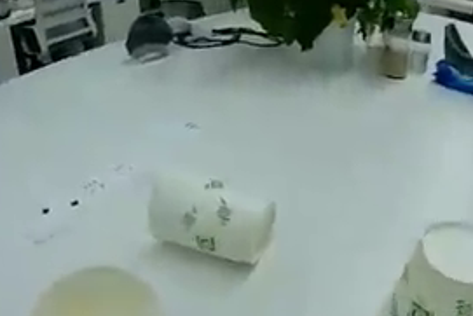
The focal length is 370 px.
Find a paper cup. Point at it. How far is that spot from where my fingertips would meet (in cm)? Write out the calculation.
Where the fingertips would meet: at (240, 307), depth ≈ 12.4 cm
Paper cup: at (198, 213), depth ≈ 27.3 cm
Forward = object depth - fingertip depth = 27.3 - 12.4 = 14.9 cm
Right of the fingertips ≈ -3.4 cm
Down from the fingertips ≈ -1.4 cm
Total distance = sqrt(forward^2 + right^2 + down^2) = sqrt(14.9^2 + (-3.4)^2 + (-1.4)^2) = 15.3 cm
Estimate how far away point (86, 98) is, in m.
0.632
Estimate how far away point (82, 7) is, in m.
2.628
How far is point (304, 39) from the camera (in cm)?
68.1
